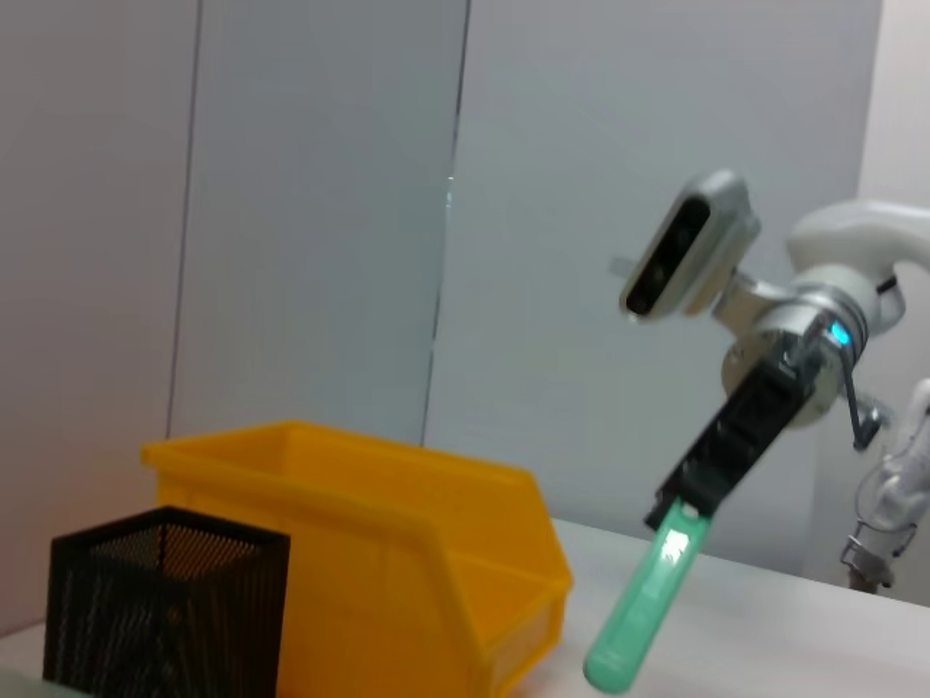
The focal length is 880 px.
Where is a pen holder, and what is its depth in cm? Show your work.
Location: (159, 610)
Endpoints: (48, 597), (283, 612)
Size in the image = √((283 − 48)² + (612 − 597)²) = 235 px
Actual size ≈ 9.7 cm
Depth = focal length × actual size / size in the image = 880 × 9.7 / 235 = 36.3 cm
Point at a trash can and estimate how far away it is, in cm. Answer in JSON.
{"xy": [391, 553], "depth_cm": 43.4}
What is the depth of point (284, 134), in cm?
68.2
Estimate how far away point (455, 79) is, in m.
0.95
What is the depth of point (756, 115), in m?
0.85
